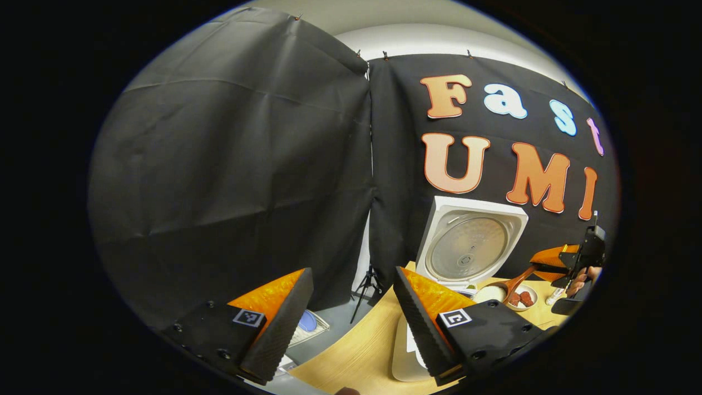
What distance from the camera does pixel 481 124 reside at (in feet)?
2.023

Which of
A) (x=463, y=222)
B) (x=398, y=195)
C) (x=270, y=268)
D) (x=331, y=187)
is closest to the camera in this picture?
(x=463, y=222)

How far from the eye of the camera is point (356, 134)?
0.896 m

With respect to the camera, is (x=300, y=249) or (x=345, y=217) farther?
(x=345, y=217)

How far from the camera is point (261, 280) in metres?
0.485

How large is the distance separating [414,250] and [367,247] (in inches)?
12.40

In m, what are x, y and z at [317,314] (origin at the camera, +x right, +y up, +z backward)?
(-0.281, -1.089, -1.154)

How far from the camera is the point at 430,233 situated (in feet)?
1.071

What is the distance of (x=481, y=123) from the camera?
0.617 m

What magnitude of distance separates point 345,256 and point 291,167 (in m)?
0.702

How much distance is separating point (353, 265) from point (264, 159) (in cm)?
101.0

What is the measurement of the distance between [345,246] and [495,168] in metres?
0.895

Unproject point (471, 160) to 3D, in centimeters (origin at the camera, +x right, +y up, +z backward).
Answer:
(57.3, 20.1, -68.7)

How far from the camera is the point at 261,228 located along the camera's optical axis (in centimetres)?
46.0

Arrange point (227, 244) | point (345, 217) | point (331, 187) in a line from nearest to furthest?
point (227, 244), point (331, 187), point (345, 217)

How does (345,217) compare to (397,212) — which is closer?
(345,217)

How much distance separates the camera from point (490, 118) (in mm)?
578

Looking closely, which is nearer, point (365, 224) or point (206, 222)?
point (206, 222)

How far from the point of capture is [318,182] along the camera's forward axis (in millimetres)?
673

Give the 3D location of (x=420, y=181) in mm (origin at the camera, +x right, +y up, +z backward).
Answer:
(379, 103, -920)

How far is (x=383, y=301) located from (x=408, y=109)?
1.083 meters

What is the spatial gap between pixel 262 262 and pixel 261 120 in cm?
48.3

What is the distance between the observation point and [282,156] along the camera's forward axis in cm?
49.8
